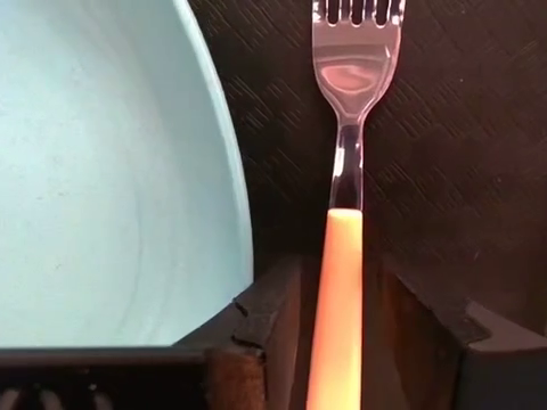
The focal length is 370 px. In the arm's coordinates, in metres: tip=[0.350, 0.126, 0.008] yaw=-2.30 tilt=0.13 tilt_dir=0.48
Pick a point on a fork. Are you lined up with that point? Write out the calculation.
Fork: at (348, 181)
Spot straight below the gripper: (343, 268)
Error right in the image ~ 0.000 m
Error up in the image ~ 0.024 m
Image right, in the arm's axes = (cos(yaw), sin(yaw)) = (cos(-2.30), sin(-2.30)) = (-0.666, -0.746)
Image up, in the arm's axes = (-sin(yaw), cos(yaw)) = (0.746, -0.666)
Move = error right * image right + error up * image up = 0.000 * (-0.666, -0.746) + 0.024 * (0.746, -0.666) = (0.018, -0.016) m
Goal = tip + move = (0.350, 0.126) + (0.018, -0.016) = (0.368, 0.110) m
Length of the move = sqrt(0.018**2 + (-0.016)**2) = 0.024 m
Lined up (within 0.02 m)? 0.024 >= 0.02, so no
